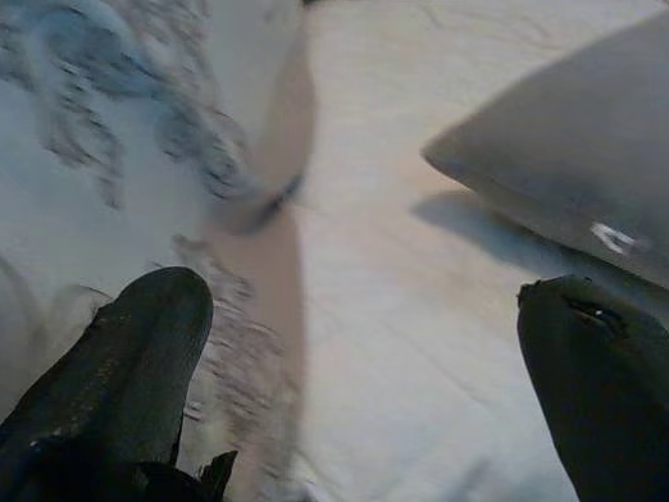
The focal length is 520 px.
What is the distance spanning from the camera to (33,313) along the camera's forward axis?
0.15 meters

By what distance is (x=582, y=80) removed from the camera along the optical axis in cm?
39.7

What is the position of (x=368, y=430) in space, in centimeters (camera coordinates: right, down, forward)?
(2.1, 11.1, 31.9)

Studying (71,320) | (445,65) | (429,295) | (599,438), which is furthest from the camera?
(445,65)

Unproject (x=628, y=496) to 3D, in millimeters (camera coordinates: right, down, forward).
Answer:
(39, 32, 69)

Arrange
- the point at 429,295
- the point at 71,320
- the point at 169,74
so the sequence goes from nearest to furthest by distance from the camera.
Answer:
the point at 71,320, the point at 169,74, the point at 429,295

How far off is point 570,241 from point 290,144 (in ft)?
0.83

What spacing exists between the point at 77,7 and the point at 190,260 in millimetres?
126

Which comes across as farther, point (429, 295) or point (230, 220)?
point (429, 295)

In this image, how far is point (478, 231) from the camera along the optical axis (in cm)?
45.4

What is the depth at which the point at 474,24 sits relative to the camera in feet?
2.89

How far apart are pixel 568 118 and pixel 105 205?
315 mm

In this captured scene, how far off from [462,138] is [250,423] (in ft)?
0.92

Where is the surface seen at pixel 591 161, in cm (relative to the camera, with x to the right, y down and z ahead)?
(17.1, -5.9, 35.2)

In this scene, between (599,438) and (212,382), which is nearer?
(599,438)

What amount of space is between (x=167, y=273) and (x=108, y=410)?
38 mm

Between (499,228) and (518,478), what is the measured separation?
0.21 m

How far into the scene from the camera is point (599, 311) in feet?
0.27

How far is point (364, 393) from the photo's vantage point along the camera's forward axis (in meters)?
0.34

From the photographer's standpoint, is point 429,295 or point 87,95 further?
point 429,295

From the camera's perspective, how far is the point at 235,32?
16.90 inches

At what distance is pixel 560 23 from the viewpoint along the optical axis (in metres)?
0.87

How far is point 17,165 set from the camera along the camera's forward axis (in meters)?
0.17
